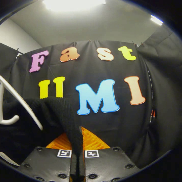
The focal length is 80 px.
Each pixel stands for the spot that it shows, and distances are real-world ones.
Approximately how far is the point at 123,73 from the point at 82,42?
0.702 m

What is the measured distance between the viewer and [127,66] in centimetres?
74.8

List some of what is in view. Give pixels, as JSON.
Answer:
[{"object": "black knit garment", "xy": [57, 111]}]

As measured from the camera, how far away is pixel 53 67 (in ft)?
2.496

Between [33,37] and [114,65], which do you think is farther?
[33,37]

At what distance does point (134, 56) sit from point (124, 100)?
63.4 centimetres

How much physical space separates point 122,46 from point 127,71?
0.477 metres

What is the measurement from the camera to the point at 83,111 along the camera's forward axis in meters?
0.628

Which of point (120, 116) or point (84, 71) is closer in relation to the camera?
point (120, 116)

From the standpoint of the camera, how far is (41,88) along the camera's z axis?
26.69 inches

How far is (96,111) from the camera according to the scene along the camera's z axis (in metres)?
0.625

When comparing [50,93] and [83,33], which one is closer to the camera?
[50,93]

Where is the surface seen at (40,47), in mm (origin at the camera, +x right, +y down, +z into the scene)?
(-1736, -1842, 2106)

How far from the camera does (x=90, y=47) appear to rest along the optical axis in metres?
0.853

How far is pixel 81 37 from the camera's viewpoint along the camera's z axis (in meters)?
2.067

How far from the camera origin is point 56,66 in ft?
2.507

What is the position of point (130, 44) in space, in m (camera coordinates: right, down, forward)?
(0.605, -0.746, 0.890)

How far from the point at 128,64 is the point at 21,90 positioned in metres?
1.221
